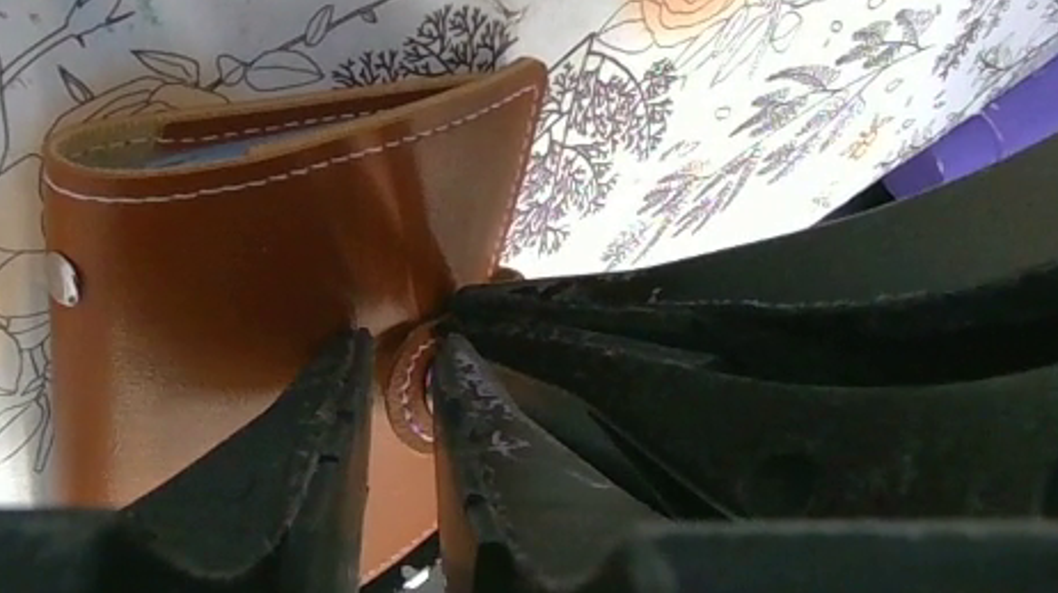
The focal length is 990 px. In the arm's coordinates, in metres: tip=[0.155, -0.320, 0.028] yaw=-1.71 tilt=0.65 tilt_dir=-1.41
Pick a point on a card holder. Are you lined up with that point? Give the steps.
Card holder: at (266, 223)
Going straight down, the gripper lands at: (380, 336)
Error right in the image: about -0.016 m
Error up in the image: about 0.030 m
Image right, in the arm's axes = (cos(yaw), sin(yaw)) = (cos(-1.71), sin(-1.71)) = (-0.139, -0.990)
Image up, in the arm's axes = (-sin(yaw), cos(yaw)) = (0.990, -0.139)
Move = error right * image right + error up * image up = -0.016 * (-0.139, -0.990) + 0.030 * (0.990, -0.139) = (0.032, 0.012) m
Goal = tip + move = (0.155, -0.320) + (0.032, 0.012) = (0.187, -0.308) m
Length of the move = sqrt(0.032^2 + 0.012^2) = 0.034 m
Lined up (within 0.02 m)? 0.034 >= 0.02, so no
